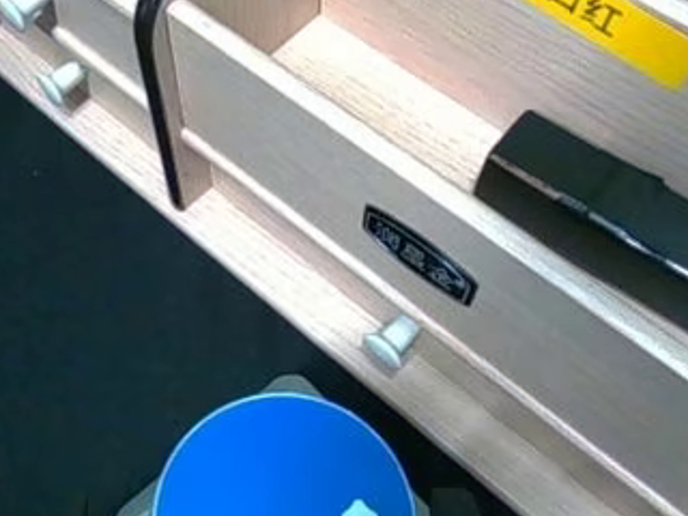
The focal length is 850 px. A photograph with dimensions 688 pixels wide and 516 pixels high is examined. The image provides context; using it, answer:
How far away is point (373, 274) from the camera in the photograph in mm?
211

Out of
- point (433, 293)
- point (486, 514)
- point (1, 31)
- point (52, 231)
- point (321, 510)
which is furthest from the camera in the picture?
point (1, 31)

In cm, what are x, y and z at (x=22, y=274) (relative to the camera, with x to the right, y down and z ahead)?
(-10.1, 0.5, 25.6)

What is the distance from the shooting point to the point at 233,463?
17.8 cm

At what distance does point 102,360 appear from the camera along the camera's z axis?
0.244 metres

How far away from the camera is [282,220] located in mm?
239

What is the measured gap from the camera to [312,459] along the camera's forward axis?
17.9 centimetres

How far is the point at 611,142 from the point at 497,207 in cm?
3.0

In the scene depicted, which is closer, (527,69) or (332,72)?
(527,69)

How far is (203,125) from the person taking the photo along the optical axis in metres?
0.221

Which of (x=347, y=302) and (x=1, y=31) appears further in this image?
(x=1, y=31)

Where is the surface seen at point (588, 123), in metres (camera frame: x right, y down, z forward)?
(0.057, -0.032, 0.210)

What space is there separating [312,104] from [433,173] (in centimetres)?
3.0

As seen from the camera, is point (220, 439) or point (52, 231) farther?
point (52, 231)

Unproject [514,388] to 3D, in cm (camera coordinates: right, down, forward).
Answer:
(3.8, 3.0, 20.0)

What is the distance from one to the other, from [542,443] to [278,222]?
0.091 meters

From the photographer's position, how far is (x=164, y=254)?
26.2 centimetres

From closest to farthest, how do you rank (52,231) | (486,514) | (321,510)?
(321,510) < (486,514) < (52,231)

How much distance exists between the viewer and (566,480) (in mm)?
229

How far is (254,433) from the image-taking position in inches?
7.13

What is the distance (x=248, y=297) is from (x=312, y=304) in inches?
0.81

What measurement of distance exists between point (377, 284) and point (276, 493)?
0.060 meters

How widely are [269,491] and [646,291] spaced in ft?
0.320
